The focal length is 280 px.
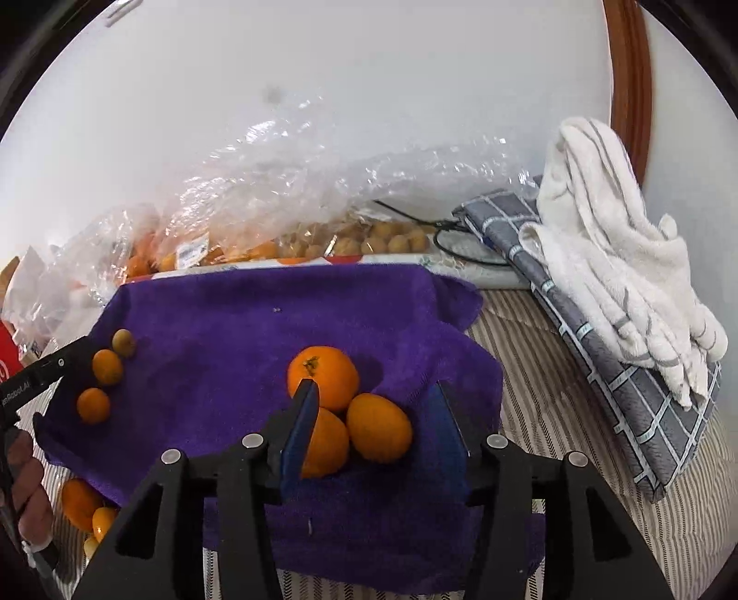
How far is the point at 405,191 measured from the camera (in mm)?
252

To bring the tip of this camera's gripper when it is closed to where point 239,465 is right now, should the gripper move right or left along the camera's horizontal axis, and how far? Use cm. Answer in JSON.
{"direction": "left", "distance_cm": 3.8}

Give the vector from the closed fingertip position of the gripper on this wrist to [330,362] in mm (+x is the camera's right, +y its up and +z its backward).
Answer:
(-26, 10, -24)

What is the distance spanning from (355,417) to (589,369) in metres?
0.159

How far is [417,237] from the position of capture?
29.3cm

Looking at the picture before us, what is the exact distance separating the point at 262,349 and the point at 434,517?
0.541 ft

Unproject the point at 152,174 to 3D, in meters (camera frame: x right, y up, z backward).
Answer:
(-0.340, 0.214, -0.295)

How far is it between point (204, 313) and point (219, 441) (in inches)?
5.29

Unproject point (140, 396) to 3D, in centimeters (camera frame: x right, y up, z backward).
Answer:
(-19.2, -6.8, -16.7)

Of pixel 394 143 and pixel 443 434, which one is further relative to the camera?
pixel 394 143

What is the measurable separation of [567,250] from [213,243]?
1.149 feet

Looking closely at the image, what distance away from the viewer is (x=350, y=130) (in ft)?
0.857

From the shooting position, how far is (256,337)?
214 mm

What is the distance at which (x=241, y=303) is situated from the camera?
237 millimetres

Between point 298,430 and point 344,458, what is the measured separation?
5.7 centimetres

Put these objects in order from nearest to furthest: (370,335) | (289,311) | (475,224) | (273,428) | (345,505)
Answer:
(273,428) < (345,505) < (370,335) < (289,311) < (475,224)

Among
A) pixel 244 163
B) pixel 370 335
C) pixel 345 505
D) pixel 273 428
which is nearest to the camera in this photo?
pixel 273 428

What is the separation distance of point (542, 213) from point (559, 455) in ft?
0.703

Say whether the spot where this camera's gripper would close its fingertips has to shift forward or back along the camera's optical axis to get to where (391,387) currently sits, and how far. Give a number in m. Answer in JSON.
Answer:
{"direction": "forward", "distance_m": 0.036}

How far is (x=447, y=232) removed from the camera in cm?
29.3

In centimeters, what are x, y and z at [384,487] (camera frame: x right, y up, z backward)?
(0.5, -8.9, -12.6)

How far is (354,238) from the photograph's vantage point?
287mm

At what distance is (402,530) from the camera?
10.9cm

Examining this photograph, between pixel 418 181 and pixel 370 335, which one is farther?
pixel 418 181

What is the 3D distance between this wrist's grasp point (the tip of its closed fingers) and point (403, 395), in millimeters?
32

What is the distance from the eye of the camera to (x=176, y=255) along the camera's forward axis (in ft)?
0.947

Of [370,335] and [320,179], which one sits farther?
[320,179]
